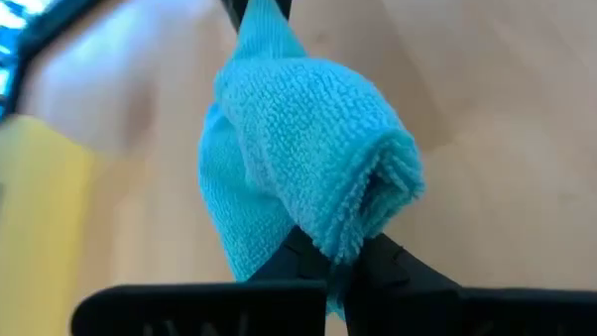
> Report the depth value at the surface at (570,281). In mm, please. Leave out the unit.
132
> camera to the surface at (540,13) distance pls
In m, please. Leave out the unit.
0.176
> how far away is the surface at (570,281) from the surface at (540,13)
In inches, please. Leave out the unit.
5.7
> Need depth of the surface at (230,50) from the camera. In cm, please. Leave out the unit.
30.3
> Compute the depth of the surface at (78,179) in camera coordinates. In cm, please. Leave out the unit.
35.1
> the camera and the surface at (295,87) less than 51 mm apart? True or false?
False.
